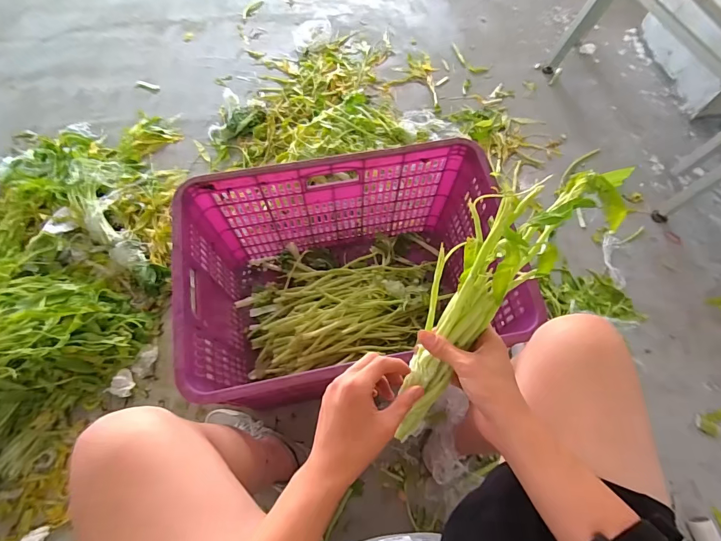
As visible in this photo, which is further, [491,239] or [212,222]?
[212,222]

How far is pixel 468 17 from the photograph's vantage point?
4.882 feet

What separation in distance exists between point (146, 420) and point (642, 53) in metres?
1.910

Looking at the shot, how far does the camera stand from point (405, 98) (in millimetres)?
1332

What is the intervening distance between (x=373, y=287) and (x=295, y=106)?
2.455ft

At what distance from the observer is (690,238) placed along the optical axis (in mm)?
1126

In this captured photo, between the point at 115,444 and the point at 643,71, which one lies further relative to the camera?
the point at 643,71

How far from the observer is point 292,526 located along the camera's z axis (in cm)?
34.0

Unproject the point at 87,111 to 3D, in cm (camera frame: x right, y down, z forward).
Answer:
(-91.8, -53.5, 128.6)

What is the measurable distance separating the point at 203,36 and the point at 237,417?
1348 millimetres

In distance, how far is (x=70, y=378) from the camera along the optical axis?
35.89 inches

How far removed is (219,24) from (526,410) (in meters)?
1.648

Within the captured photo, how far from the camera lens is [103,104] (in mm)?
1291

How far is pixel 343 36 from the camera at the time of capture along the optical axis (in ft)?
4.704

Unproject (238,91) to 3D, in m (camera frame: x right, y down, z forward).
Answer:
(-0.421, -0.616, 1.317)

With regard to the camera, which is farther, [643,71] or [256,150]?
[643,71]

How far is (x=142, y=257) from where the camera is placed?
40.77 inches

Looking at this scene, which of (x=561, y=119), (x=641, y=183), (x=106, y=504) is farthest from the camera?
(x=561, y=119)

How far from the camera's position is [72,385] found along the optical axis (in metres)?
0.923

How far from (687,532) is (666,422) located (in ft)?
0.745

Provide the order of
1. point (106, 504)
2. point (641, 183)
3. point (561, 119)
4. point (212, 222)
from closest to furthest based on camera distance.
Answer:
point (106, 504)
point (212, 222)
point (641, 183)
point (561, 119)

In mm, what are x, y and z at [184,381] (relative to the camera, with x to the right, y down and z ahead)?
(-274, 173, 594)

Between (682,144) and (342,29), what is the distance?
4.101ft
